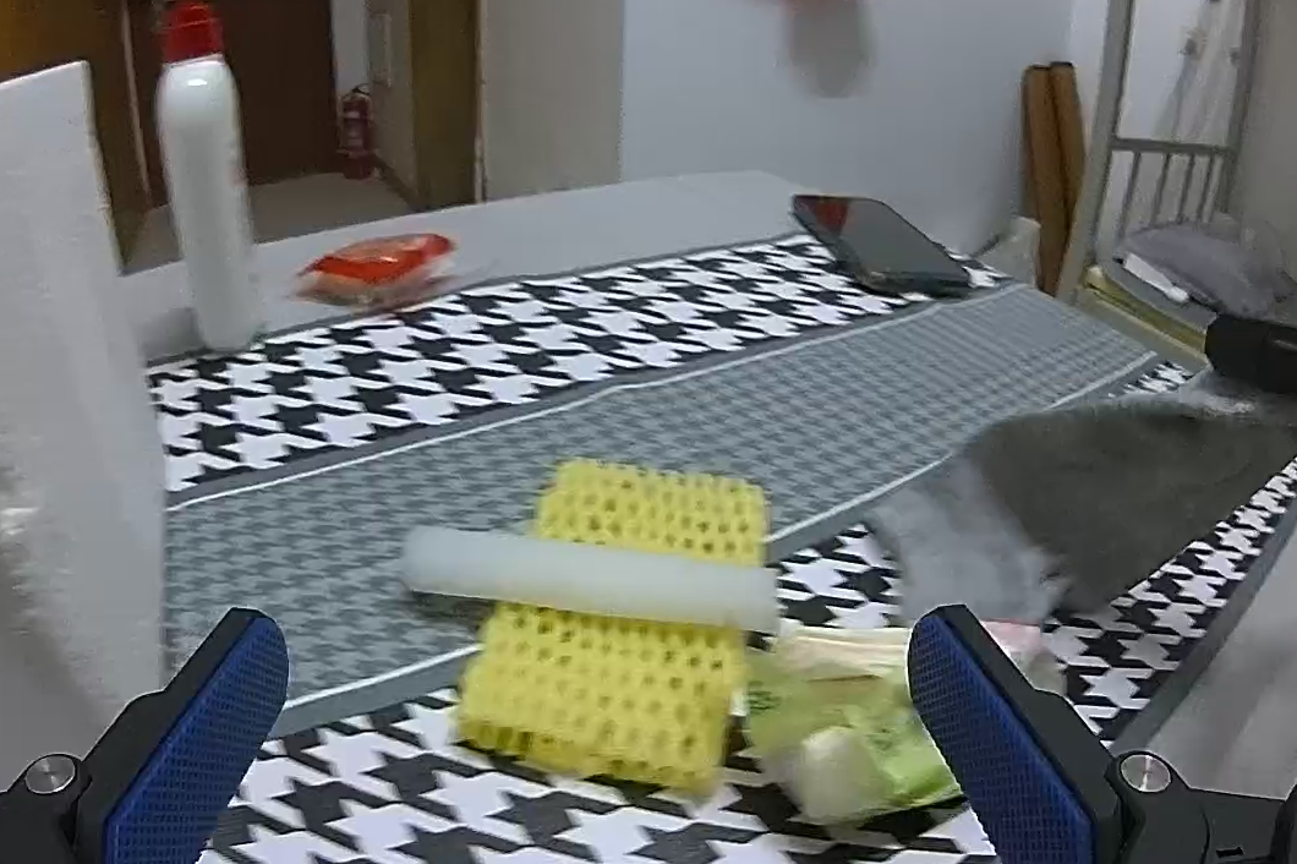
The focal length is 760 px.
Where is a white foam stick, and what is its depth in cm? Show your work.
Location: (591, 583)
Opposite edges: (403, 556), (775, 600)
Size in the image = √((775 − 403)² + (600 − 556)²) = 375 px
Real size ≈ 10.5 cm
Depth = focal length × real size ÷ size in the image = 760 × 10.5 ÷ 375 = 21.3 cm
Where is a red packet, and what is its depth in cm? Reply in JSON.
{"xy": [377, 271], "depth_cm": 38.8}
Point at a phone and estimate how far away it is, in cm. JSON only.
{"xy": [885, 246], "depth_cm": 45.7}
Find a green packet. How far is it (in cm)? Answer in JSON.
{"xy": [848, 736], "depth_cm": 13.6}
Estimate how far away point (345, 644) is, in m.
0.200
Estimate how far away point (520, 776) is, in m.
0.166
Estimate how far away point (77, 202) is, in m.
0.182
